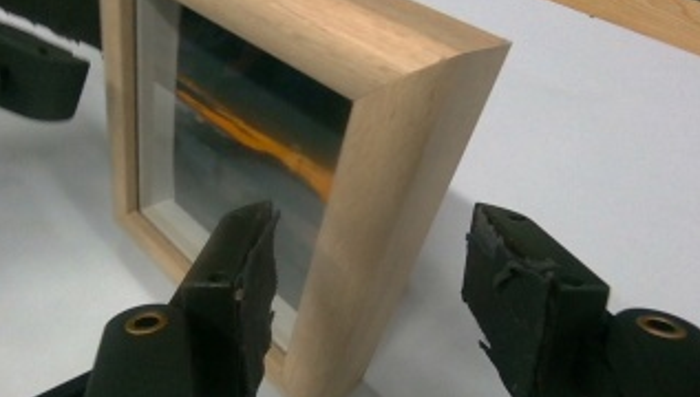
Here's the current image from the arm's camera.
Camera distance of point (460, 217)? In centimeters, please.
About 20.7 centimeters.

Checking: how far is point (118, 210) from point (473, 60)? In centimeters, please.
I get 15.3 centimeters.

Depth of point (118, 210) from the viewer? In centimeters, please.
Its depth is about 18.2 centimeters.

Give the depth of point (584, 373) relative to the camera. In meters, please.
0.076 meters.

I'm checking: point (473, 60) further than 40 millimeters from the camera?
yes

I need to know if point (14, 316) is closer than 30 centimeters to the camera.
yes

